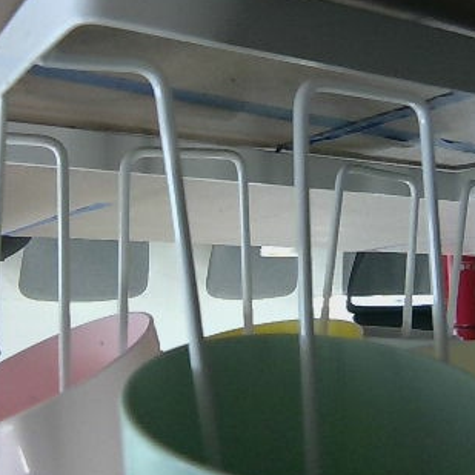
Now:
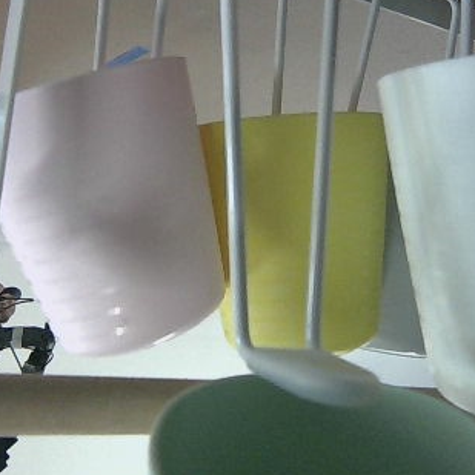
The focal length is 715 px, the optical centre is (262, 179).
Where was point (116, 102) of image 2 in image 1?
[89, 416]
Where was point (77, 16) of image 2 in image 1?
[35, 193]
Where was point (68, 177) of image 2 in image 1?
out of view
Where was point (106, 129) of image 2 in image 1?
[83, 447]
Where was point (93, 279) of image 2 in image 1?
out of view
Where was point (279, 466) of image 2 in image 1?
out of view
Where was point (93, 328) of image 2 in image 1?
out of view
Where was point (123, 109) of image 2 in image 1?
[98, 422]
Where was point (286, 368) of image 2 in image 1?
out of view
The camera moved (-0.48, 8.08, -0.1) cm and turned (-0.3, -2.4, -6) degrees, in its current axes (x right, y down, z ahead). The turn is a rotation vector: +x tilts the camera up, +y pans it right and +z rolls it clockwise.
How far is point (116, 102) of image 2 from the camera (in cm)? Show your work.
Same point in image 1: (89, 416)
Lens distortion: small
Without the rotation = (89, 416) rotated by (0.3, 2.4, 6) degrees = (97, 392)
Disparity in y = 392 − 102 = 290 px
Pixels from centre = 392 − 179 = 213 px
Depth = (focal length × move down − pixels from centre × move ahead) / disparity = (715 × 8.08 − 213 × (-0.1)) / 290 = (5777.2 − (-21.3)) / 290 = 5798.5 / 290 = 20.0 cm
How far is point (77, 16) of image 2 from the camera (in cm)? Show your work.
Same point in image 1: (35, 193)
Lens distortion: small
Without the rotation = (35, 193) rotated by (0.3, 2.4, 6) degrees = (67, 167)
Disparity in y = 167 − 16 = 151 px
Pixels from centre = 167 − 179 = -12 px
Depth = (focal length × move down − pixels from centre × move ahead) / disparity = (715 × 8.08 − (-12) × (-0.1)) / 151 = (5777.2 − 1.2) / 151 = 5776 / 151 = 38.3 cm
